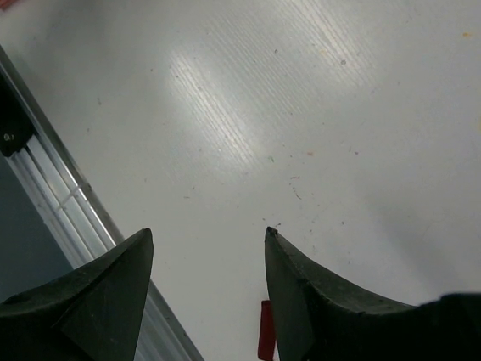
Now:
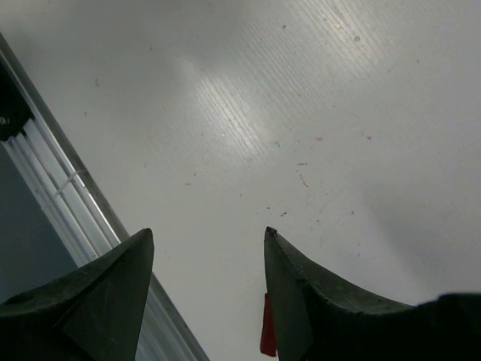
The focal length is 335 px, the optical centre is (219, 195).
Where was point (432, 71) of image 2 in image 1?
[412, 92]
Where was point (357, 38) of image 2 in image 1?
[343, 62]
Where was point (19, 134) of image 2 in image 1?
[23, 150]
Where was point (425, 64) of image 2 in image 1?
[405, 85]
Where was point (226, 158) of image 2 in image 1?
[223, 172]
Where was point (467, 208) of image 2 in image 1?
[448, 217]
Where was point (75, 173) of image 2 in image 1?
[77, 187]
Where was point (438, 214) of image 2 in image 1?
[421, 223]
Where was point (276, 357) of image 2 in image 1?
[275, 360]
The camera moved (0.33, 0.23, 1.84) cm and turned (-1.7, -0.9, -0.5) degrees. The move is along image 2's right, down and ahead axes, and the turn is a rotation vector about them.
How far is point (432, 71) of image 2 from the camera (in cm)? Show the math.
In image 1: (412, 92)
Lens distortion: small
With the camera's turn undone = (412, 92) rotated by (1.7, 0.9, 0.5) degrees = (422, 82)
Shift in y = 82 − 71 = 11 px
Pixels from centre = 82 − 195 = -113 px
Depth = (focal length × move down − pixels from centre × move ahead) ÷ shift = (335 × 0.23 − (-113) × 1.84) ÷ 11 = (77.05 − (-207.92)) ÷ 11 = 284.97 ÷ 11 = 25.9 cm
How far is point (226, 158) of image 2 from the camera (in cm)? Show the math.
In image 1: (223, 172)
Lens distortion: small
With the camera's turn undone = (223, 172) rotated by (1.7, 0.9, 0.5) degrees = (229, 162)
Shift in y = 162 − 158 = 4 px, too small to triangulate
Depth by eye ≈ 34.3 cm
